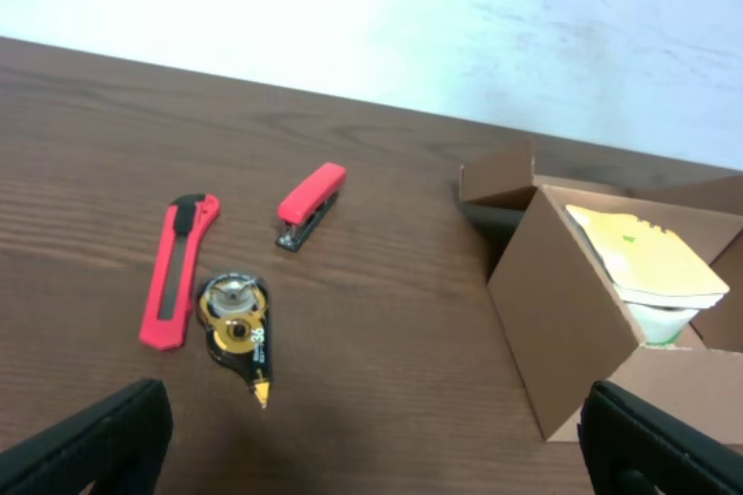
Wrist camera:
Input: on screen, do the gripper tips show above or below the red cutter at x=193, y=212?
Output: Below.
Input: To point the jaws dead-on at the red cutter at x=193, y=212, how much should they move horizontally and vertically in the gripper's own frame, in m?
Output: 0.137 m to the left / 0.053 m down.
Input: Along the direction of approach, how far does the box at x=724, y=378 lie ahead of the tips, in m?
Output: 0.113 m.
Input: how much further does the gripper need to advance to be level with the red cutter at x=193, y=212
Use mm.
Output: 248 mm.
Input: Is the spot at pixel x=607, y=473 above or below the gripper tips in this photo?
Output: Below.
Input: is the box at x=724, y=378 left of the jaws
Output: No.
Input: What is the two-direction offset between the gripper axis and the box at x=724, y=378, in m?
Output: 0.190 m to the right / 0.095 m down.
